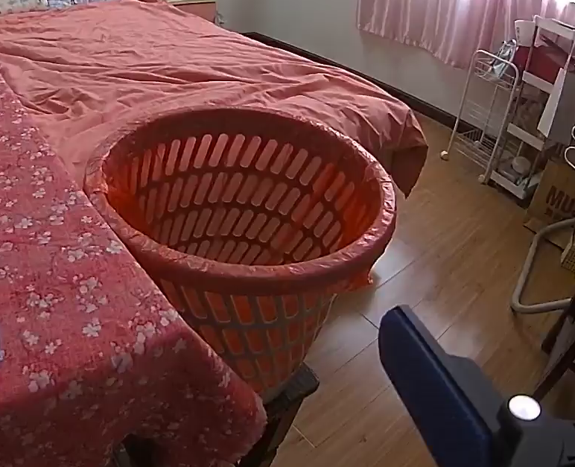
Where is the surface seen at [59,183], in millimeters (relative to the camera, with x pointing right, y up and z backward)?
(-179, 38, -328)

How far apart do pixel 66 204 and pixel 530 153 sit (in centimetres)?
211.4

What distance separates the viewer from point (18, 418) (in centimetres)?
18.7

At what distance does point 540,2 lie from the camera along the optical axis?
69.92 inches

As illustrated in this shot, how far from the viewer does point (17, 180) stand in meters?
0.32

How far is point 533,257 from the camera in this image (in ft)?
5.18

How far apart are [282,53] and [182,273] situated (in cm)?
146.1

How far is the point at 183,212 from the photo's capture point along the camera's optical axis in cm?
54.6

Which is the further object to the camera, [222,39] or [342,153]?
[222,39]

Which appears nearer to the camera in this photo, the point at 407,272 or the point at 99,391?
the point at 99,391

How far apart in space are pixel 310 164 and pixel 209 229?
15.8 centimetres

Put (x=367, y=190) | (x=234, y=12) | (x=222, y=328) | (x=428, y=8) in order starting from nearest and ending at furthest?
(x=222, y=328), (x=367, y=190), (x=428, y=8), (x=234, y=12)

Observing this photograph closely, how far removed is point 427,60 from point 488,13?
1.692 ft

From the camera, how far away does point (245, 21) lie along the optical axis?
3.22 m

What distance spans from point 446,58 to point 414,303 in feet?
4.93

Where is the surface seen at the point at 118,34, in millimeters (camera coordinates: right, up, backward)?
(-654, 792, -1607)

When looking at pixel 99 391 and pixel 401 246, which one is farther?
pixel 401 246

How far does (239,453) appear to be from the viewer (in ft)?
1.05

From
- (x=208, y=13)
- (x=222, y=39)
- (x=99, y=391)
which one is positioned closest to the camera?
(x=99, y=391)

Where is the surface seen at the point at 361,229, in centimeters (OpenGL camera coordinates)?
(7.1, 0.3, -43.4)

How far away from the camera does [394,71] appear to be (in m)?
2.62

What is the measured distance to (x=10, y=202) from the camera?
29.7 cm

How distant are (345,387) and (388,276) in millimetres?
455
